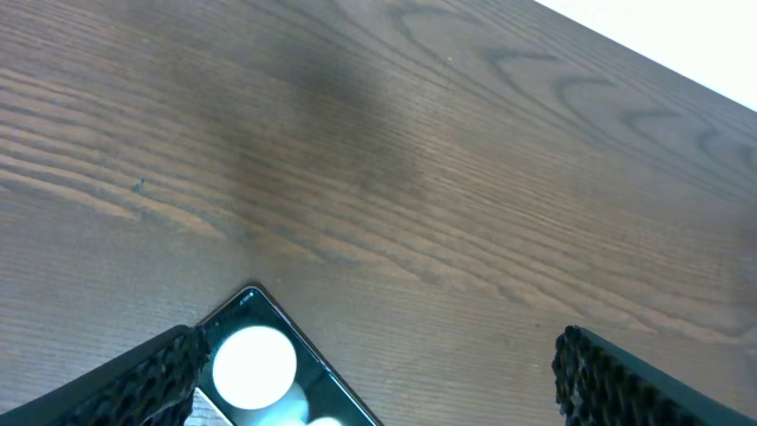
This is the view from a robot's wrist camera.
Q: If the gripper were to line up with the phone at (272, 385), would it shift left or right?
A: Left
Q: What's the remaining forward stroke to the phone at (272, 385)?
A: 118 mm
